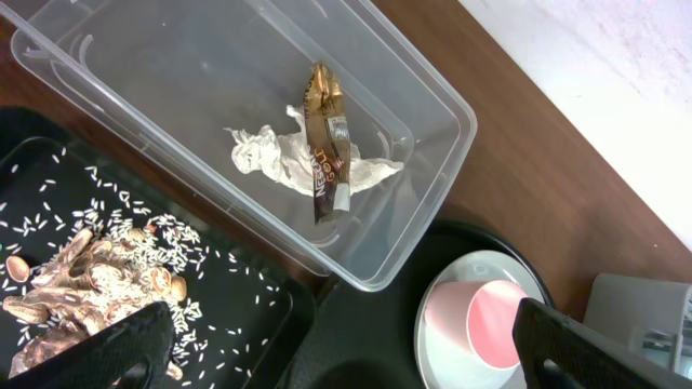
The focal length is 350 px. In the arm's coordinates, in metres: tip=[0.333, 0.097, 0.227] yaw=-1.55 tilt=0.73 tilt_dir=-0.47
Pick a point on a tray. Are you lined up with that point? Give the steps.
Tray: pixel (273, 320)
Going straight down, the gripper lands at: (241, 275)
Offset right in the picture ≈ 0.030 m
Offset up in the picture ≈ -0.041 m
Picture right, in the arm's axes = (cos(yaw), sin(yaw)) = (cos(-1.55), sin(-1.55)) = (0.021, -1.000)
Picture up, in the arm's axes = (-sin(yaw), cos(yaw)) = (1.000, 0.021)
Move = offset right · picture right + offset up · picture up = 0.030 · (0.021, -1.000) + (-0.041) · (1.000, 0.021) = (-0.040, -0.031) m
Goal = tip + move = (0.333, 0.097) + (-0.040, -0.031) = (0.293, 0.066) m
Length of the move = √((-0.040)² + (-0.031)²) = 0.051 m
Lined up (within 0.02 m)? 0.051 ≥ 0.02, so no
